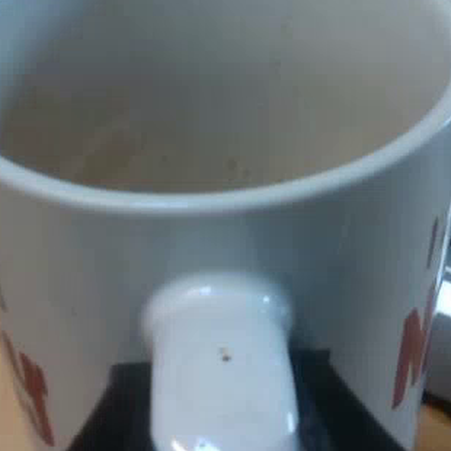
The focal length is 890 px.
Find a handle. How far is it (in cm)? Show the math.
Location: (223, 397)
Edge pixels: (152, 419), (297, 408)
Span in the image = sqrt((297 - 152)^2 + (419 - 408)^2) = 145 px
Actual span: about 1.5 cm
Distance from the camera = focal length * actual span / span in the image = 890 * 1.5 / 145 = 9.2 cm
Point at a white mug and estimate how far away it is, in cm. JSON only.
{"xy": [201, 128], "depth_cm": 18.3}
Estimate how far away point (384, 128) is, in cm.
15.6
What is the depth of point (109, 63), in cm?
16.8
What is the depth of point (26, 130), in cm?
15.7
